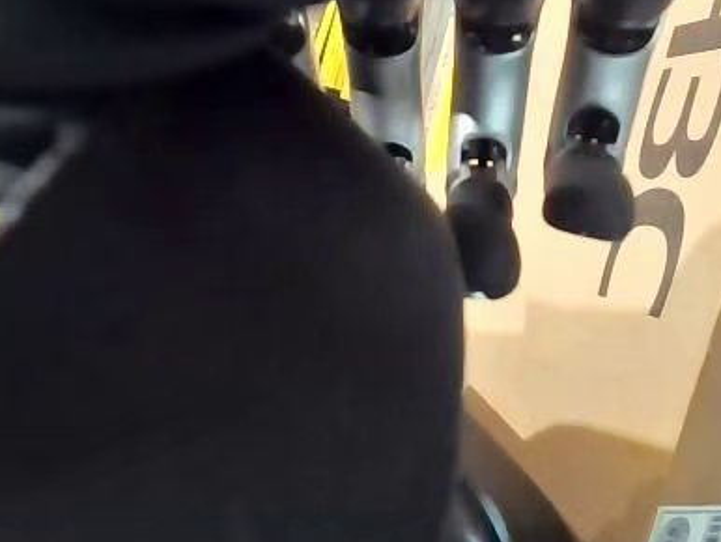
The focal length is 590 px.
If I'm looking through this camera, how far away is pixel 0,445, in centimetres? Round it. Roughly 6 centimetres.
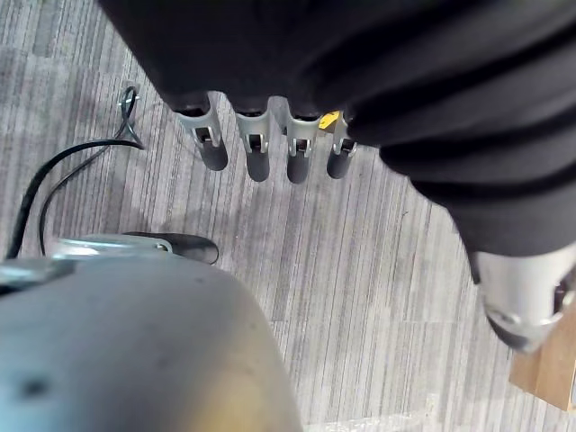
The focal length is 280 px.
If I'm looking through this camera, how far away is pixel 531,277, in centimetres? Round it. Roughly 7 centimetres.
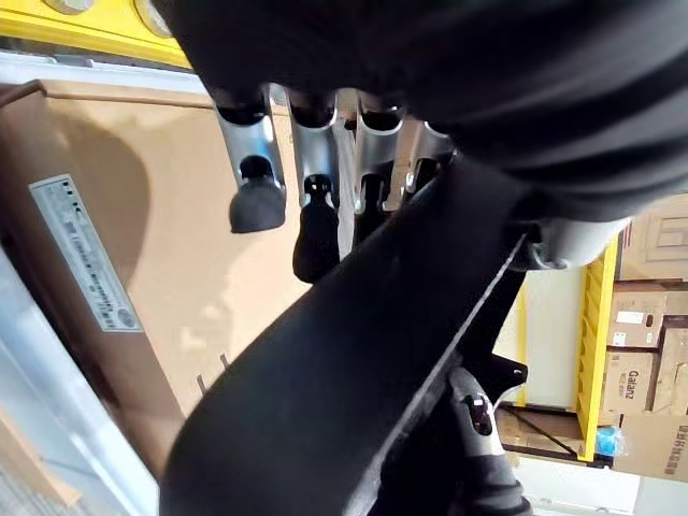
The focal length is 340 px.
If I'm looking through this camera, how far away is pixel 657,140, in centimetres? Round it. Roughly 5 centimetres.
